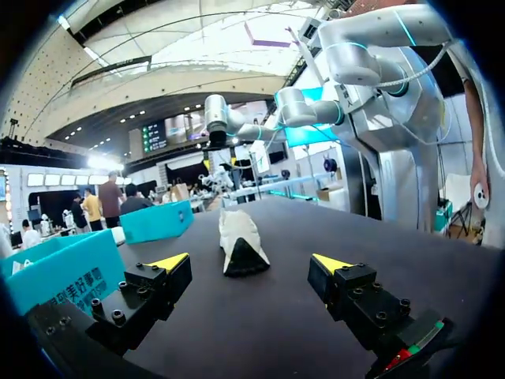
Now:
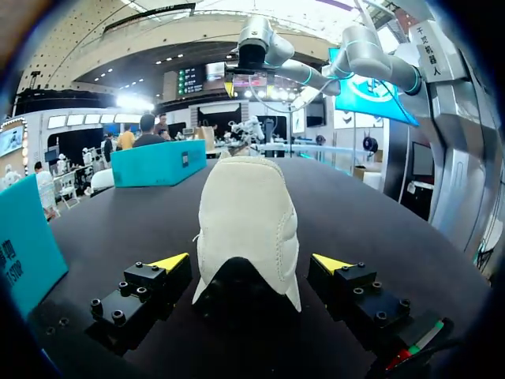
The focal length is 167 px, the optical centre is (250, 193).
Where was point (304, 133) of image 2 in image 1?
[270, 171]
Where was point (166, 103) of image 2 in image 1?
[134, 163]
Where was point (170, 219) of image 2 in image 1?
[191, 253]
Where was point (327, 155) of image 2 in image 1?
[296, 186]
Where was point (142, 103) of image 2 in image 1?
[112, 164]
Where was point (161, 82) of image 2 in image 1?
[127, 141]
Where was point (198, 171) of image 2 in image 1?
[190, 224]
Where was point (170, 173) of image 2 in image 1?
[173, 227]
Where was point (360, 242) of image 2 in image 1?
[302, 238]
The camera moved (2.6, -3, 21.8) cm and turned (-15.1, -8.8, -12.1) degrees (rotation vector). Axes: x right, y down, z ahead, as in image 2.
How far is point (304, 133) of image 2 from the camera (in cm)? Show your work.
Same point in image 1: (270, 171)
Lens distortion: too large to triangulate
Depth ≈ 560.7 cm
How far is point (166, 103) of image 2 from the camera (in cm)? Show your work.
Same point in image 1: (134, 163)
Lens distortion: too large to triangulate
Depth ≈ 555.0 cm
